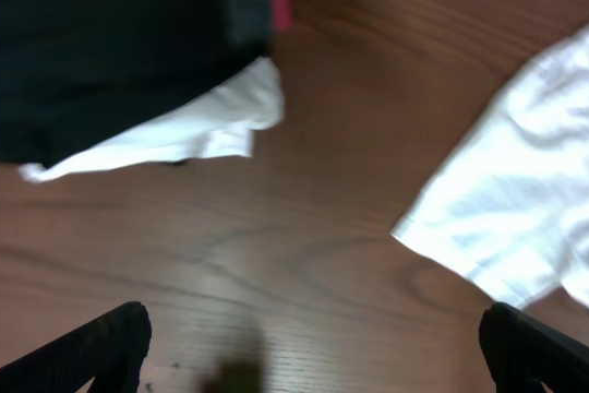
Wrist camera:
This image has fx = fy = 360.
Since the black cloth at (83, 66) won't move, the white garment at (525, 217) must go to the left in the image to meet it.
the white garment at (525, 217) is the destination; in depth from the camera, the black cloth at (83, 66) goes farther
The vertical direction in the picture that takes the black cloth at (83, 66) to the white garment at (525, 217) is down.
